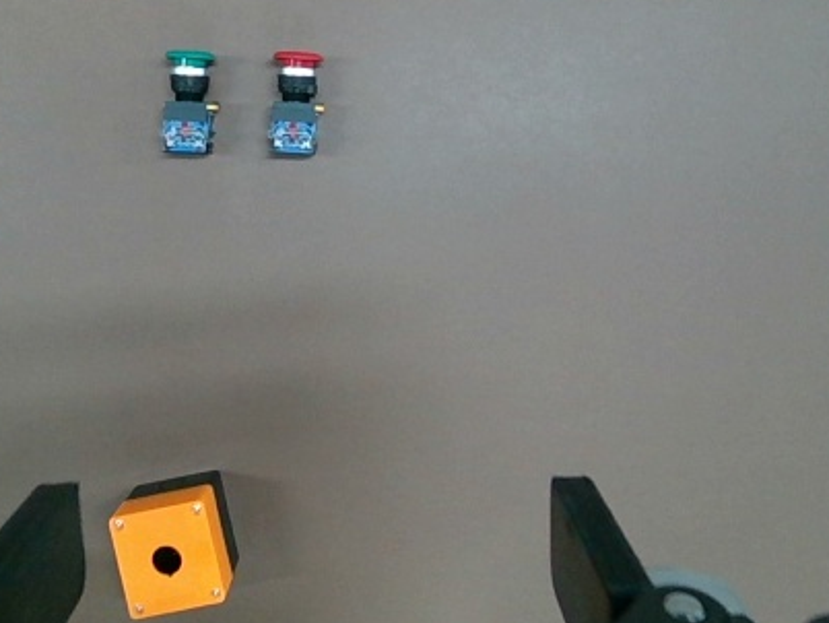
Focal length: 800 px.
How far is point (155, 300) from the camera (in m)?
0.637
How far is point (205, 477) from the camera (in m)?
0.636
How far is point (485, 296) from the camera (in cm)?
63.2
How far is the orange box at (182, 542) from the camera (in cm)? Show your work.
True size ≈ 8.4 cm
Opposite edges: (116, 556), (232, 533)
Size in pixels = sqrt((232 - 116)^2 + (556 - 533)^2) = 118 px
Depth = focal length * true size / size in pixels = 800 * 8.4 / 118 = 56.9 cm
